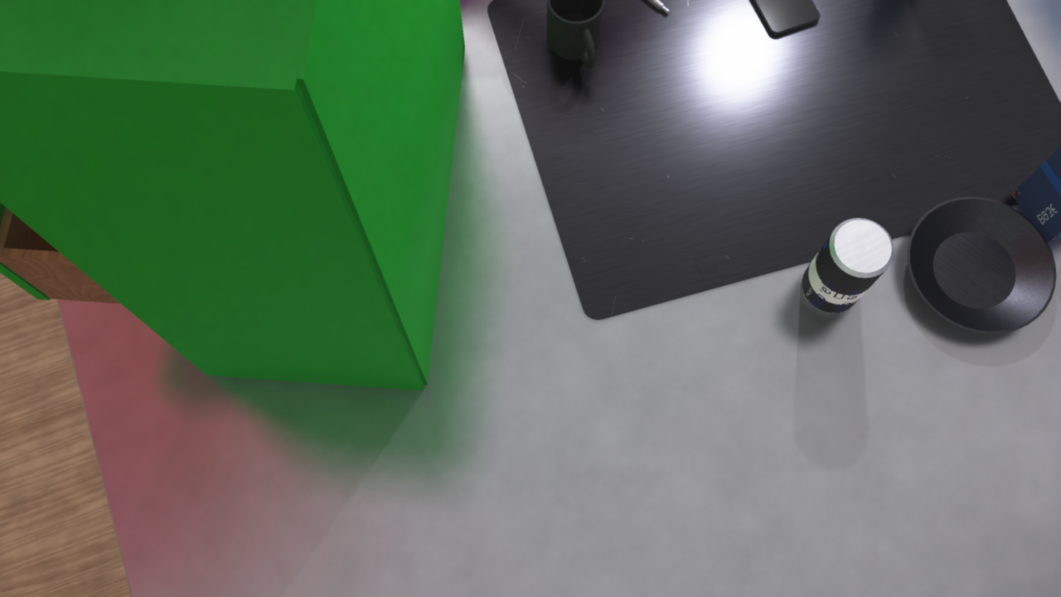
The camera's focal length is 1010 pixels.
Can you tell how far the can located at (x=847, y=265) is from the camera (centimeters)? No need to be exact. Answer: 102 cm
Give the depth of the plate located at (x=981, y=264) relative to the camera. In centimeters, please. No need to be exact. Answer: 115 cm
Give me the range from the camera to the spot at (x=435, y=351). In centimeters, please. No need to be exact. Answer: 112 cm
Give me the depth of the spot at (x=704, y=478). In centimeters, please. No need to be exact. Answer: 107 cm
What's the range from the camera to the spot at (x=198, y=19) (centimeters)? No need to be exact. Answer: 53 cm
